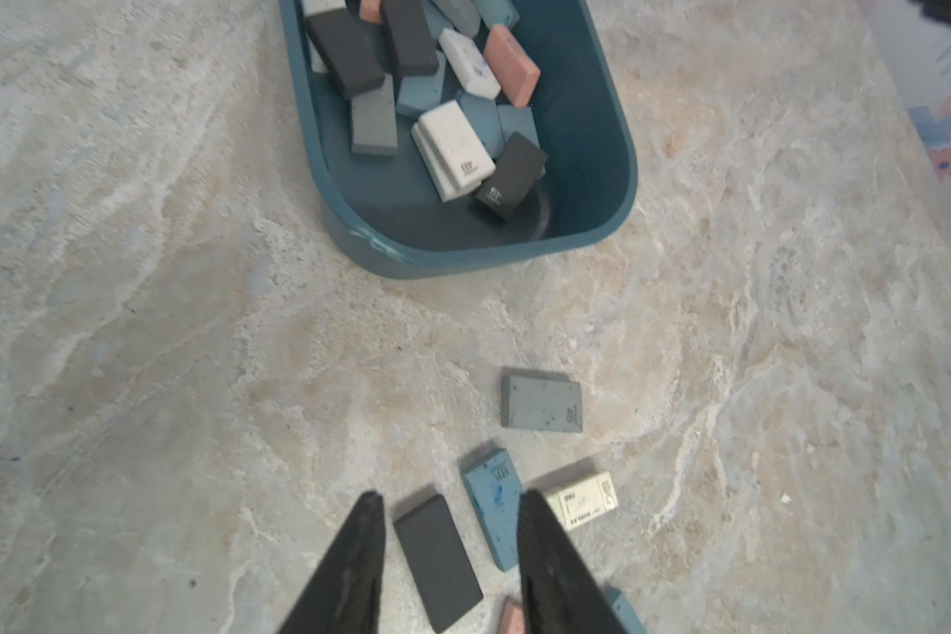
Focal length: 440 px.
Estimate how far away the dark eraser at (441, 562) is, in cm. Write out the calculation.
Physical span ≈ 2.5 cm
Endpoints: (411, 574), (466, 553)
Span in pixels = √((466 − 411)² + (574 − 553)²) = 59 px
Depth = focal length × physical span / span in pixels = 440 × 2.5 / 59 = 18.6 cm
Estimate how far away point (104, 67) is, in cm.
21.4
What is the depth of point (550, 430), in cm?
23.1
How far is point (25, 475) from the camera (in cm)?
16.5
